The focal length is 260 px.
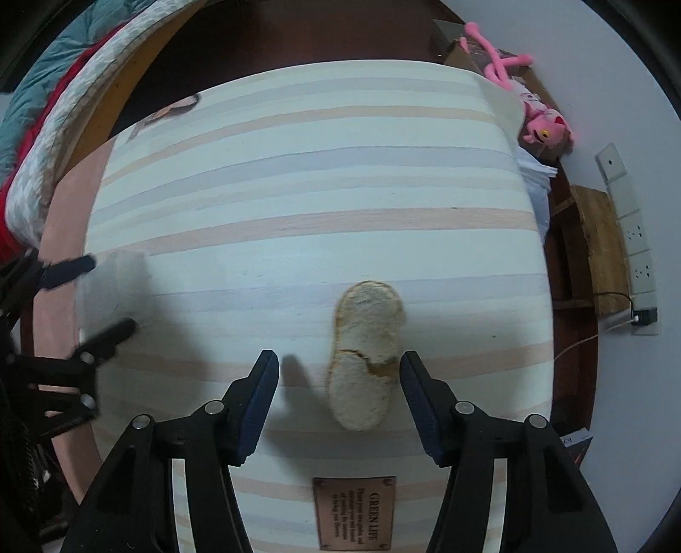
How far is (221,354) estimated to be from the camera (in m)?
0.136

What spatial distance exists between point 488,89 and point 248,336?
0.283 meters

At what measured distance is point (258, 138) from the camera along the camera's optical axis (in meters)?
0.153

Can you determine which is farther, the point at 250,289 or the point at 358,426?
the point at 250,289

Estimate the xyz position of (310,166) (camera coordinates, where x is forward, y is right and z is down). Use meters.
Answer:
(0.146, -0.017, -0.073)

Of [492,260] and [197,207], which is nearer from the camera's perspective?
[492,260]

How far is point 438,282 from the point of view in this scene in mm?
130

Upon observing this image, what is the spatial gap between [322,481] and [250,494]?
0.168 feet

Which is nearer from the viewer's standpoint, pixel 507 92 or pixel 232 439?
pixel 232 439

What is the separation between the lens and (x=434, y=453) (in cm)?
6.6

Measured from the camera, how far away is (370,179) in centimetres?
14.1

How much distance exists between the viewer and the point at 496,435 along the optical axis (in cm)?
6.1

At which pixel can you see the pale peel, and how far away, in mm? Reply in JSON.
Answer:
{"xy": [366, 353], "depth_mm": 124}

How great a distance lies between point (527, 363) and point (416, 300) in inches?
3.15

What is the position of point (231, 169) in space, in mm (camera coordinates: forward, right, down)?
(152, -71, -79)

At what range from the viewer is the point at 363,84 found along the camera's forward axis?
15.3cm

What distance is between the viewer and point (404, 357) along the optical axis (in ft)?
0.365

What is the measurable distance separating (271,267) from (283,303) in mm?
21

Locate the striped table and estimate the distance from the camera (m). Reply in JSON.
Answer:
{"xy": [298, 179], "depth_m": 0.145}
